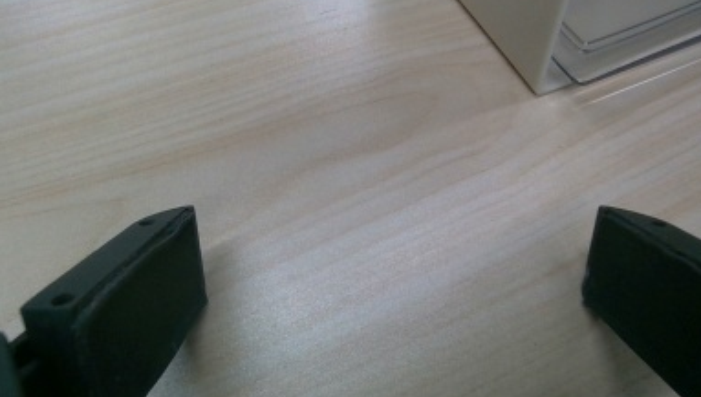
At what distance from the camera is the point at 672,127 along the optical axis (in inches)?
5.86

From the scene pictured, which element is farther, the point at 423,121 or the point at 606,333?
the point at 423,121

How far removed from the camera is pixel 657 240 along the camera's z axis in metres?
0.076

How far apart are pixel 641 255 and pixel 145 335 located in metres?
0.097

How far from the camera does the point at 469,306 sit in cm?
12.1

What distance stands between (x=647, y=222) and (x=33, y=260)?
0.176 m

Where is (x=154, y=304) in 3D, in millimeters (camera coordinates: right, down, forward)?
(-37, 20, 74)

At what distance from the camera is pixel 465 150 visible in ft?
0.480

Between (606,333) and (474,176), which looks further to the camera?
(474,176)

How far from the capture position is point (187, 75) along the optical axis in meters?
0.167

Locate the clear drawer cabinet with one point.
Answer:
(529,32)

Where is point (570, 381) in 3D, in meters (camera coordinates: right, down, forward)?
(0.062, 0.052, 0.111)

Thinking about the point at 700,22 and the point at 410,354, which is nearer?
the point at 410,354

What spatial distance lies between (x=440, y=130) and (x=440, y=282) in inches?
2.31

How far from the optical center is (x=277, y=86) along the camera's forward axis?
6.41 inches

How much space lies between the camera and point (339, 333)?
11.8cm

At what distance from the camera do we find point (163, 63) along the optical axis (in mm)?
171

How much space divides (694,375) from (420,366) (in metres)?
0.062
